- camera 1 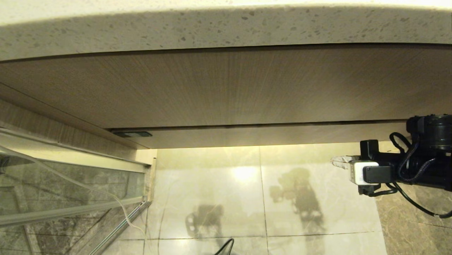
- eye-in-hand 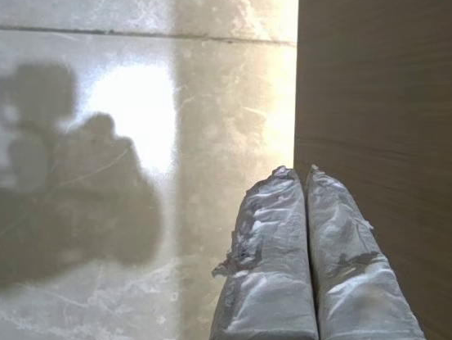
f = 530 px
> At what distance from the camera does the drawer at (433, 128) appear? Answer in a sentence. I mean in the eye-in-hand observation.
The depth of the drawer at (433, 128) is 0.242 meters.
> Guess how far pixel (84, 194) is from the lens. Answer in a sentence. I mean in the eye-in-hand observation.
The z-distance from the camera to pixel (84, 194) is 0.606 meters.
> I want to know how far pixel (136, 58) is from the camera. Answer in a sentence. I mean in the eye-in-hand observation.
Pixel (136, 58) sits 0.604 meters from the camera.
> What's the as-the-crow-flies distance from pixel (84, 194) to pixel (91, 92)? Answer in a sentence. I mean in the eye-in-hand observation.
A straight line from pixel (84, 194) to pixel (91, 92) would be 0.113 meters long.
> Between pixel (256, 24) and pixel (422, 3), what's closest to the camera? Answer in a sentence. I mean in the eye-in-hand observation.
Checking pixel (256, 24) against pixel (422, 3), the one with less depth is pixel (422, 3).
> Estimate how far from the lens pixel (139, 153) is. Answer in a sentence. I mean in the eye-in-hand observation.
In camera coordinates, pixel (139, 153) has a depth of 0.616 meters.
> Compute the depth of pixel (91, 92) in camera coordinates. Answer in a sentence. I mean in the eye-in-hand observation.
Pixel (91, 92) has a depth from the camera of 0.597 meters.
